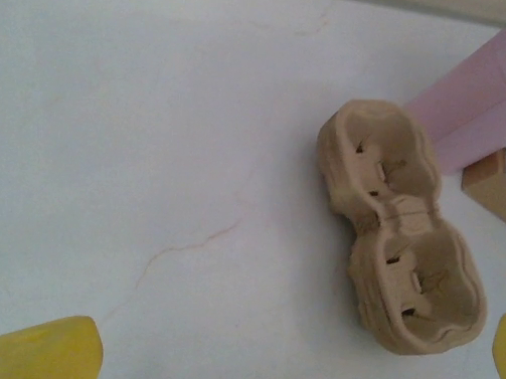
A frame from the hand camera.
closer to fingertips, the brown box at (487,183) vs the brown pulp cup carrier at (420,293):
the brown pulp cup carrier
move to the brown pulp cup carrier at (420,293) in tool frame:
right: 4.5 inches; down: 6.6 inches; forward: 8.3 inches
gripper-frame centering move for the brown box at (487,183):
right: 8.8 inches; down: 4.8 inches
